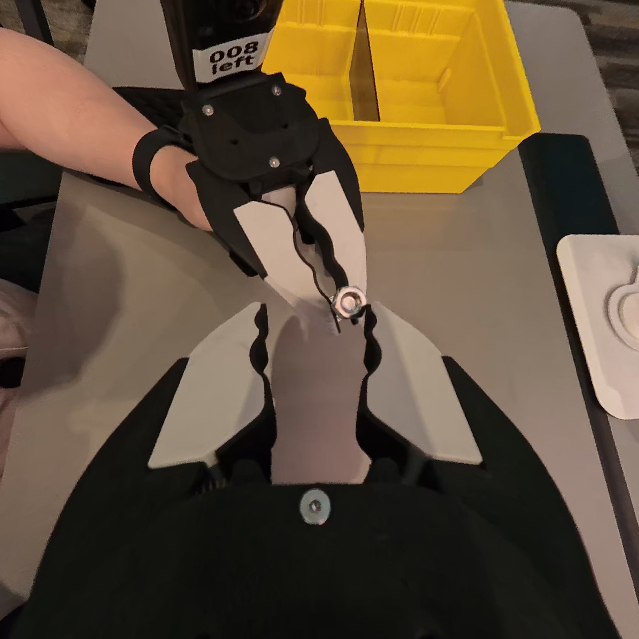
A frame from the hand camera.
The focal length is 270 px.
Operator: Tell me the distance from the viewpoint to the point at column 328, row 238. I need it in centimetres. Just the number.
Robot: 16.0
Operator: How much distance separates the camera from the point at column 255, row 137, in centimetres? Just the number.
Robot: 14.7
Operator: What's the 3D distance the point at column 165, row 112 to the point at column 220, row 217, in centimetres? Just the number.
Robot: 28.1
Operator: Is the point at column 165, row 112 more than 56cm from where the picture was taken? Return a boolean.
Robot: false
